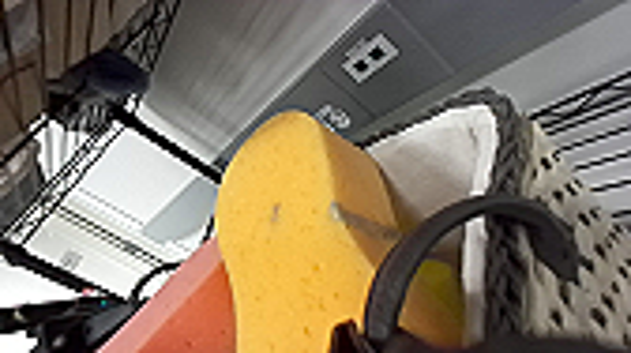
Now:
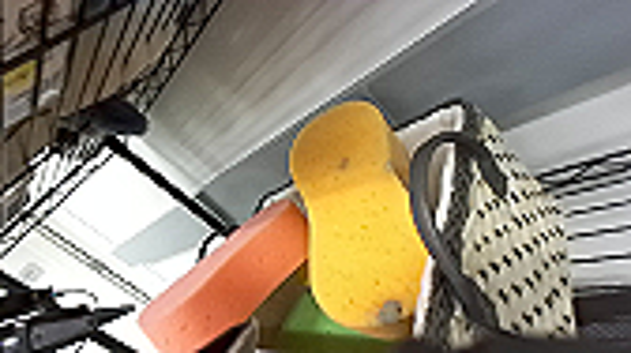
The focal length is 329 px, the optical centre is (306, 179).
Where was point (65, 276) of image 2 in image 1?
[103, 260]
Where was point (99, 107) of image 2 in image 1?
[93, 60]
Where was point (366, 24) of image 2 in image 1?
out of view
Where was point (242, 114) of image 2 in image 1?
[251, 65]
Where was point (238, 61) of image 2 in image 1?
[240, 1]
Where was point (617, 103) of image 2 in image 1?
out of view
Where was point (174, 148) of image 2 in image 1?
[185, 114]
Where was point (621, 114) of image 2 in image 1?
out of view
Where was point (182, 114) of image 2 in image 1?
[187, 75]
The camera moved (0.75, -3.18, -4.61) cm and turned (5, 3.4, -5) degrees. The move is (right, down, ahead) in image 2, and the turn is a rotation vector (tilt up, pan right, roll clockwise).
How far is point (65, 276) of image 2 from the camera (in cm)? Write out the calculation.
Same point in image 1: (103, 260)
Lens distortion: small
Corrected for the turn = (103, 260) rotated by (-5, -3.4, 5) degrees = (61, 275)
Shift in x = 61 - 65 = -4 px, too small to triangulate
Estimated depth ≈ 234.8 cm
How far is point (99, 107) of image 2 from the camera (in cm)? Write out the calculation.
Same point in image 1: (93, 60)
Lens distortion: small
Corrected for the turn = (93, 60) rotated by (-5, -3.4, 5) degrees = (81, 69)
Shift in y = 69 - 107 = -38 px
Pixels from centre = 69 - 179 = -110 px
Depth = (focal length · move down - pixels from centre · move ahead) / shift = (329 · (-3.18) - (-110) · (-4.61)) / (-38) = (-1046.22 - 507.1) / (-38) = -1553.32 / (-38) = 40.9 cm
